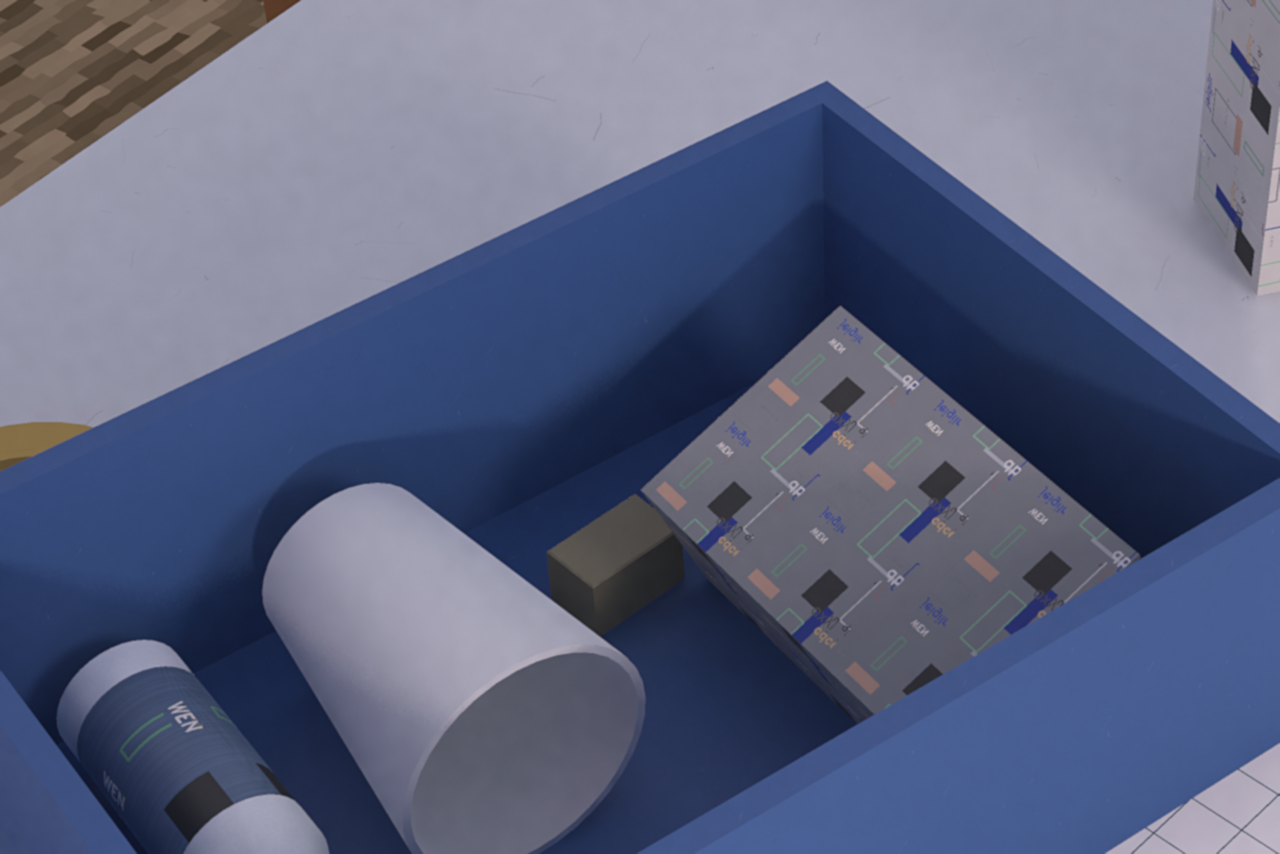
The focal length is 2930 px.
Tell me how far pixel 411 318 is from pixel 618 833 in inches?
7.35

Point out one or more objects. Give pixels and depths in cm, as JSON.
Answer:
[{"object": "cup", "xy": [429, 651], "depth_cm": 91.0}, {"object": "block", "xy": [615, 565], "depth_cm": 101.6}]

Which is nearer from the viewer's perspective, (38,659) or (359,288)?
(38,659)

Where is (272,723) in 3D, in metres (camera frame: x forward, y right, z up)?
(1.006, -0.126, -0.102)

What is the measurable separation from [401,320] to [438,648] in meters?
0.13

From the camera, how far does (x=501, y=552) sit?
1.06 m

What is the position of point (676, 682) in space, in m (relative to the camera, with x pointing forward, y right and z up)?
(1.011, 0.013, -0.088)

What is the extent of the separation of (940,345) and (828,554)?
135 millimetres

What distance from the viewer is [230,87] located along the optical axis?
128.6cm

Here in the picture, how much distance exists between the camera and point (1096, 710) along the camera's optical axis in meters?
0.90

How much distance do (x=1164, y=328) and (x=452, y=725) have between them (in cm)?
33.6

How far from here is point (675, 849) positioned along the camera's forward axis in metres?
0.81

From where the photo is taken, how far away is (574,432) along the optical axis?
3.526 ft

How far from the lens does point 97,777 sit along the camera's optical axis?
3.142 ft

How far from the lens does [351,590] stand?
94.1 centimetres

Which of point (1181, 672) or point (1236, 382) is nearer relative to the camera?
point (1181, 672)

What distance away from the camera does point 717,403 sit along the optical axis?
1114 millimetres

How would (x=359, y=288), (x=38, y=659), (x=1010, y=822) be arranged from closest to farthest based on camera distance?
(x=1010, y=822) → (x=38, y=659) → (x=359, y=288)
